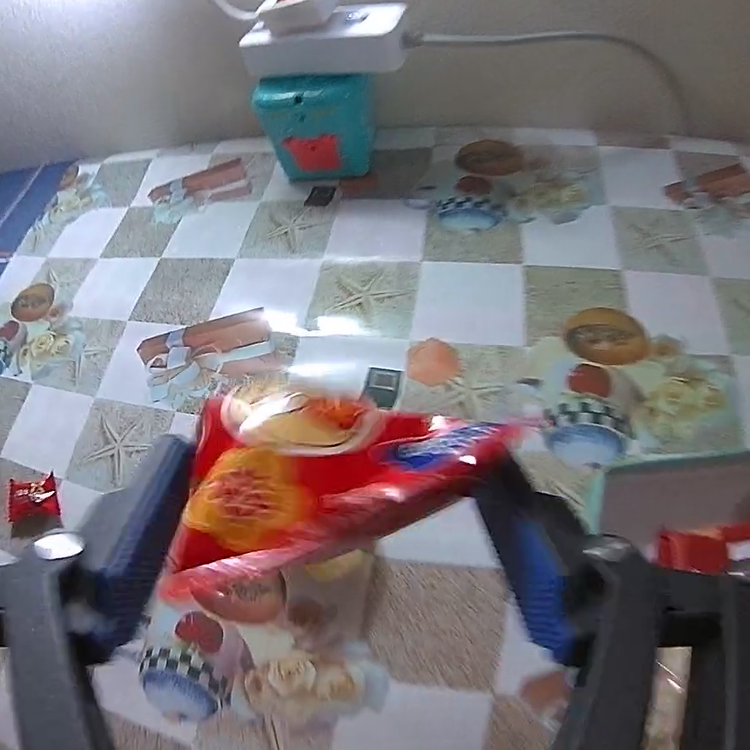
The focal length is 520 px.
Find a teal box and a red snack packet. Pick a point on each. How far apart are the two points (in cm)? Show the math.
Teal box: at (314, 123), depth ≈ 35.5 cm
Red snack packet: at (318, 497), depth ≈ 9.4 cm
Gap in the image plane ≈ 16.5 cm
Depth gap = 35.5 - 9.4 = 26.1 cm
Distance = √(gap in the image plane² + depth gap²) = √(16.5² + 26.1²) = 30.9 cm
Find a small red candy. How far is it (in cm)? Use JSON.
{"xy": [34, 497], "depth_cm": 26.8}
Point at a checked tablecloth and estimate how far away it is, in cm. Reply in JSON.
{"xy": [488, 284], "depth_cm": 31.3}
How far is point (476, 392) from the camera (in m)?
0.27
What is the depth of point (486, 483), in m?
0.10
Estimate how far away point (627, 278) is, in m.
0.29
